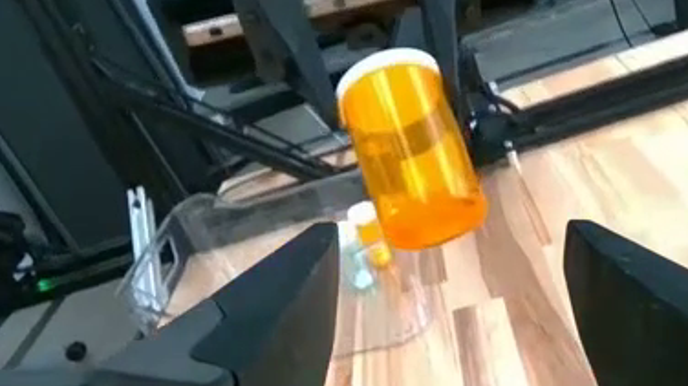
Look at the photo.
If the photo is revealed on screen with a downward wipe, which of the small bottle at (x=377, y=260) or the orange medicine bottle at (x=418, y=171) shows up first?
the orange medicine bottle
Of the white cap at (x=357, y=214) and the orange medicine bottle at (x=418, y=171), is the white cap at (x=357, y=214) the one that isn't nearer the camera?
yes
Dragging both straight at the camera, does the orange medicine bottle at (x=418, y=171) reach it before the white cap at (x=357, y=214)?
yes
